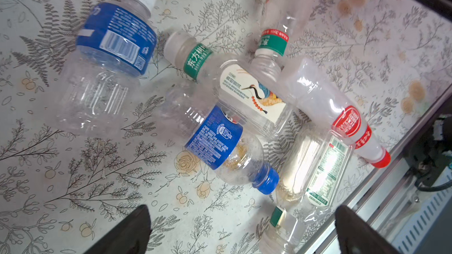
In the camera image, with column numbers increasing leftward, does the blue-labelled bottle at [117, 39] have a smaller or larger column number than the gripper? Larger
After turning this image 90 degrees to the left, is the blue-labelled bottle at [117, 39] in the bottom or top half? Bottom
